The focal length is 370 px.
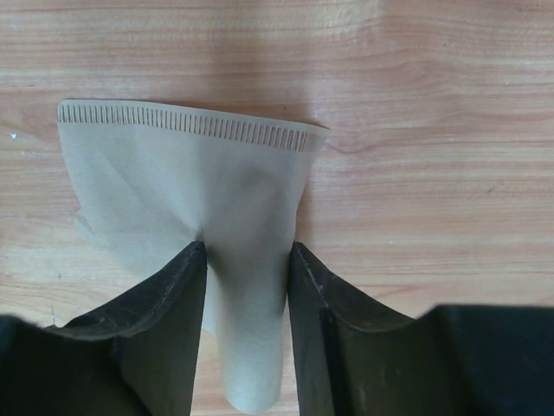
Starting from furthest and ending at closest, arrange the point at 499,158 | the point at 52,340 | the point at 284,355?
1. the point at 284,355
2. the point at 499,158
3. the point at 52,340

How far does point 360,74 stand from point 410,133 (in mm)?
29

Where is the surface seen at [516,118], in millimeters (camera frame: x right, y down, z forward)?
(87, -33, 142)

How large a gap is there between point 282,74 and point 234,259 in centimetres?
7.1

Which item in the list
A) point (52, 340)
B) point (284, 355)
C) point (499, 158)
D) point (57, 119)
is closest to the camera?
point (52, 340)

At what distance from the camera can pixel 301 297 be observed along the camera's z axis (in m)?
0.107

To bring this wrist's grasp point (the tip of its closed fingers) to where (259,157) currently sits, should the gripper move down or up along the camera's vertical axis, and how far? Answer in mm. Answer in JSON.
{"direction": "up", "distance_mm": 35}

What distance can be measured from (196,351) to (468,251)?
0.117 meters

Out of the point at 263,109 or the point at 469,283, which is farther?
the point at 469,283

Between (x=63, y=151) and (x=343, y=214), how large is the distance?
0.109 metres

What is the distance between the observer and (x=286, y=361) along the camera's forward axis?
176 mm

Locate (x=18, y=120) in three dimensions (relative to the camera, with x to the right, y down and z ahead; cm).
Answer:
(-9.3, -3.2, 12.5)

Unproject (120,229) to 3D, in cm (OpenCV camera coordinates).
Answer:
(-6.2, 0.8, 14.2)

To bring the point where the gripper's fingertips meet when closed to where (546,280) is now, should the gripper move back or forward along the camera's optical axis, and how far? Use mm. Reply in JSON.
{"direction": "forward", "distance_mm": 21}

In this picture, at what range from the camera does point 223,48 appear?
0.123m

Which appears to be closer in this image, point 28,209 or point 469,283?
point 28,209

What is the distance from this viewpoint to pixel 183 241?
0.146 metres

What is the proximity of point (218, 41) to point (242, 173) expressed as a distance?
0.046 metres

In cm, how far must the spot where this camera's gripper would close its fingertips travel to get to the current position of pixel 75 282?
6.8

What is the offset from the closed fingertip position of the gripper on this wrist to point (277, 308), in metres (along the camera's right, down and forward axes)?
(0.018, 0.025, 0.006)

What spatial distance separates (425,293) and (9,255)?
176 millimetres

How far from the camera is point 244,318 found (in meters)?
0.152

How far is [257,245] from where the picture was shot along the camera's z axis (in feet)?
0.470

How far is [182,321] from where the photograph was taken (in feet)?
0.308

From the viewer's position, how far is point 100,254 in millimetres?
146

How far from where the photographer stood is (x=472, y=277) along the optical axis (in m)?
0.166

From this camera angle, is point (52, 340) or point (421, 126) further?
point (421, 126)
